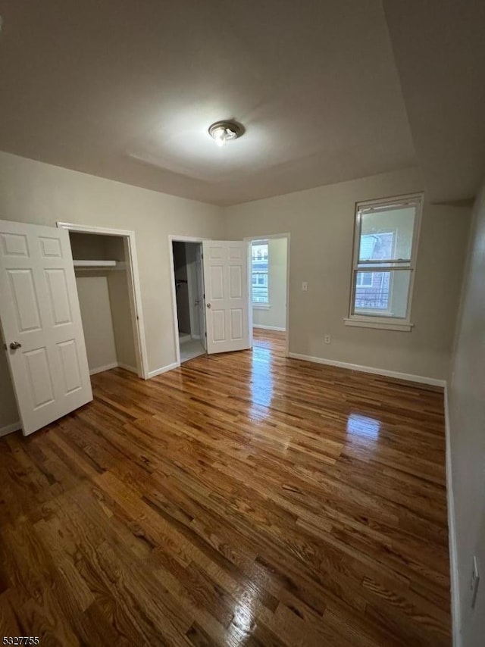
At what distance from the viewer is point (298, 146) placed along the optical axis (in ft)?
7.66

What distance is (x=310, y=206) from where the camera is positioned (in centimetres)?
378

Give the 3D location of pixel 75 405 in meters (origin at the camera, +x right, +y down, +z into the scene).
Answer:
(-1.93, 0.95, 2.89)

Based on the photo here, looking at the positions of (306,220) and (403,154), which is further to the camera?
(306,220)

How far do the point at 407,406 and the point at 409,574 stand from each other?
6.04ft

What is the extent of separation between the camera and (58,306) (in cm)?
270

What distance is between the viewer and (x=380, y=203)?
3.31 meters

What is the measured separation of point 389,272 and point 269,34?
301cm

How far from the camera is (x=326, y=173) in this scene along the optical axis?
3059mm

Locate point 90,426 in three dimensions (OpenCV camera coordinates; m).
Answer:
(-1.58, 1.08, 2.61)

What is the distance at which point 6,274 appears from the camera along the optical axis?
2.25 meters

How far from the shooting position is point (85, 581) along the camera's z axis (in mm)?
1288

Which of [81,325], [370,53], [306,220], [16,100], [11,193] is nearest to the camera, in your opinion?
[370,53]

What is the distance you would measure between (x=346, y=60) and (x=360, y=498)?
266 centimetres

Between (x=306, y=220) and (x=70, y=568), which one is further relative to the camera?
(x=306, y=220)

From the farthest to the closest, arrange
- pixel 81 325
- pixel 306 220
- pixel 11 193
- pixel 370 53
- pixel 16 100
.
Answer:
pixel 306 220, pixel 81 325, pixel 11 193, pixel 16 100, pixel 370 53

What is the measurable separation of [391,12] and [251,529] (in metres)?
2.40

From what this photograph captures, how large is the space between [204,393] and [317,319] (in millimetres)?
2105

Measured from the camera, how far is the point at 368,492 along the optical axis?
1756 mm

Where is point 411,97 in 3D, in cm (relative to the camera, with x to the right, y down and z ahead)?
(82, -110, 122)

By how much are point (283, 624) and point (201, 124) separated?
3062 millimetres

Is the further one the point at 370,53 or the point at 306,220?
the point at 306,220

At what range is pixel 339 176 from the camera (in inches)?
126
